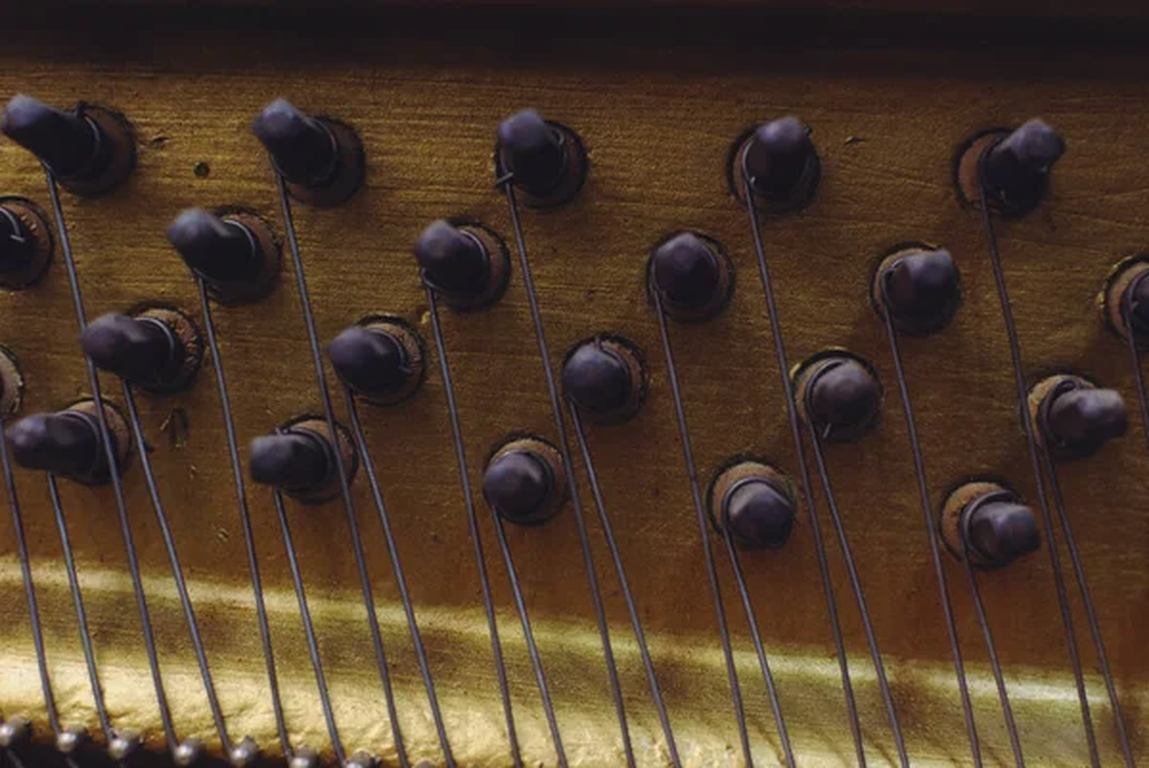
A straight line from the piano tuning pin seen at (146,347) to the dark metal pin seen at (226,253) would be 1.5 centimeters long.
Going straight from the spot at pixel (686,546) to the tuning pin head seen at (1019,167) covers 6.2 centimeters.
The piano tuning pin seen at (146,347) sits 19.1 centimeters from the camera.
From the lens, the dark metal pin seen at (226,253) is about 19.0 centimeters away.
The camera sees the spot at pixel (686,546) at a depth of 19.9 centimeters.
